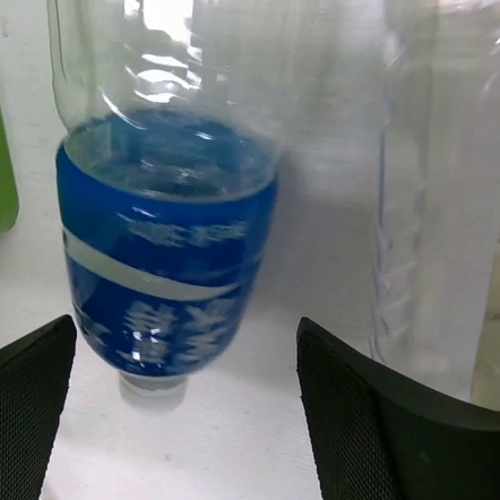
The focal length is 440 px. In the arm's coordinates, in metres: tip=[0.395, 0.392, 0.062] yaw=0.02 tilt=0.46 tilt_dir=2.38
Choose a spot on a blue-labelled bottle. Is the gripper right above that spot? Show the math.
Blue-labelled bottle: pixel (174, 104)
Where the gripper would land: (185, 327)
Error right in the picture ≈ -0.021 m
Error up in the picture ≈ 0.062 m
Picture right, in the arm's axes = (cos(yaw), sin(yaw)) = (cos(0.02), sin(0.02)) = (1.000, 0.020)
Picture up, in the arm's axes = (-sin(yaw), cos(yaw)) = (-0.020, 1.000)
Move = error right × picture right + error up × picture up = -0.021 × (1.000, 0.020) + 0.062 × (-0.020, 1.000) = (-0.022, 0.062) m
New position = tip + move = (0.395, 0.392) + (-0.022, 0.062) = (0.373, 0.454) m
Distance to move = √((-0.022)² + 0.062²) = 0.066 m
Lined up (within 0.02 m)? 0.066 ≥ 0.02, so no
